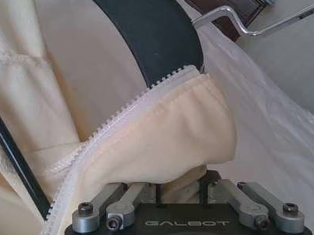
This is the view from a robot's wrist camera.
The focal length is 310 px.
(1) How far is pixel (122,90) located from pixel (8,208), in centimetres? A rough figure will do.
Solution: Approximately 25 centimetres
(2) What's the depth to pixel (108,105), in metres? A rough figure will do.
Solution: Approximately 0.39 metres
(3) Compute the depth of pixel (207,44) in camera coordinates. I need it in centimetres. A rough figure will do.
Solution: Approximately 106 centimetres
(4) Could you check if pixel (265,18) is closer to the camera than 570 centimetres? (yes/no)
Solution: Yes
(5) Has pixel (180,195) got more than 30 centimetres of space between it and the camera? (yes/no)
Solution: No
